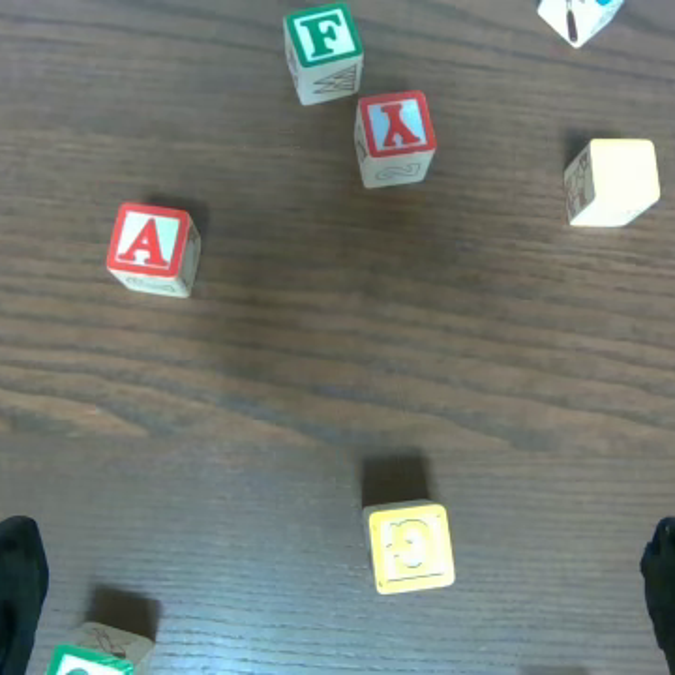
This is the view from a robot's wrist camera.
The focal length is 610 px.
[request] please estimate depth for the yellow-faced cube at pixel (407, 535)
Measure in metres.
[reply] 0.232 m
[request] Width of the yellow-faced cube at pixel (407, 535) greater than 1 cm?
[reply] yes
